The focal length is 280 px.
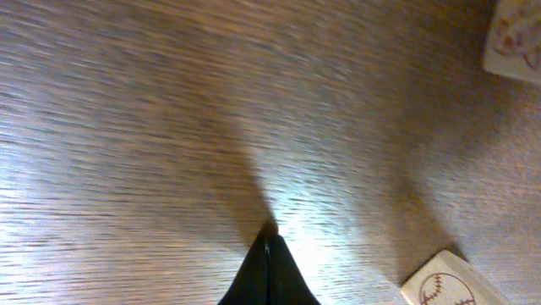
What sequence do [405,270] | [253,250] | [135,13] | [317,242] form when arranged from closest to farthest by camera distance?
[135,13] < [253,250] < [317,242] < [405,270]

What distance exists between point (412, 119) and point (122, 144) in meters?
0.083

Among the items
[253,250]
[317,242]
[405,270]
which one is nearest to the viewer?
[253,250]

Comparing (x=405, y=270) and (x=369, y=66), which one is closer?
(x=369, y=66)

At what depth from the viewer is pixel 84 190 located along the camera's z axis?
72 mm

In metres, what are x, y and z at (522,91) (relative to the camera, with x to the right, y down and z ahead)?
(0.084, -0.020, 0.090)

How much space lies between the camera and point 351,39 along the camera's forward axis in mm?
69

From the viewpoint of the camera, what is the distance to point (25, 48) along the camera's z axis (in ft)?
0.180

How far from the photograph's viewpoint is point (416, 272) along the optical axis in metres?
0.129

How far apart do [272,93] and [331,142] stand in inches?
0.96

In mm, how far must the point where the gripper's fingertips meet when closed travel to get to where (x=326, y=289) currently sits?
43

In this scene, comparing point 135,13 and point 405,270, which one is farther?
point 405,270

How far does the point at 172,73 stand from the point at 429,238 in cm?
12.0

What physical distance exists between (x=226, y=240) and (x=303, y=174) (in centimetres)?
3.4

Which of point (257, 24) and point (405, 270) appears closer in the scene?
point (257, 24)

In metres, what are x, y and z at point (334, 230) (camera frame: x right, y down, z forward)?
(0.023, 0.029, 0.102)

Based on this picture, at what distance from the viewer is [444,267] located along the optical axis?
0.122 metres

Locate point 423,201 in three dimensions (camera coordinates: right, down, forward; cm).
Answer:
(5.9, 1.9, 10.5)

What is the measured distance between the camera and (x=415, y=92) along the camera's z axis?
81 mm

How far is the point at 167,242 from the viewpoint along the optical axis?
0.284ft

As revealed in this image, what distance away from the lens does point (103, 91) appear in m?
0.062

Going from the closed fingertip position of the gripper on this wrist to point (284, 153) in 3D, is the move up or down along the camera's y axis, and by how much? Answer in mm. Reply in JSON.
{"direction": "up", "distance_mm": 34}

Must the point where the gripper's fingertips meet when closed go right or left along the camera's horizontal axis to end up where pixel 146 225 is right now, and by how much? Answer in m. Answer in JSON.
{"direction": "left", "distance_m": 0.036}

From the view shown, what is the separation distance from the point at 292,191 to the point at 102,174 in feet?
0.177

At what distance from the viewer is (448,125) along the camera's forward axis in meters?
0.090

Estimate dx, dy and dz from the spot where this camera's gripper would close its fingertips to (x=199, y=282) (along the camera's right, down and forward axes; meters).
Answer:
(-0.025, 0.013, 0.003)

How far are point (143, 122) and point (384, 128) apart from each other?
0.225 feet
